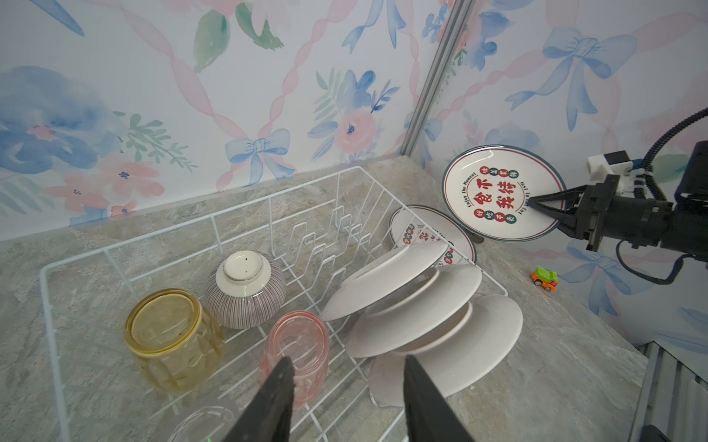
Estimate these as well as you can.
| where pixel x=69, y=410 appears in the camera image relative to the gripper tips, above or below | below |
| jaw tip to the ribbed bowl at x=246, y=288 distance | 26.2 cm |
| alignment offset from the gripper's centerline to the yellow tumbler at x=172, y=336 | left by 16.3 cm, then down by 10.2 cm |
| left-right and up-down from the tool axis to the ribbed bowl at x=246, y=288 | left by 12.9 cm, then down by 12.2 cm |
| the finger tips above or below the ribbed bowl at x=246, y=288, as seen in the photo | below |
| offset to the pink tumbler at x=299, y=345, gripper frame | left by 4.8 cm, then down by 12.8 cm, then forward by 11.6 cm |
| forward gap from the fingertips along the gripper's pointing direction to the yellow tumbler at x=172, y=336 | 10.6 cm |
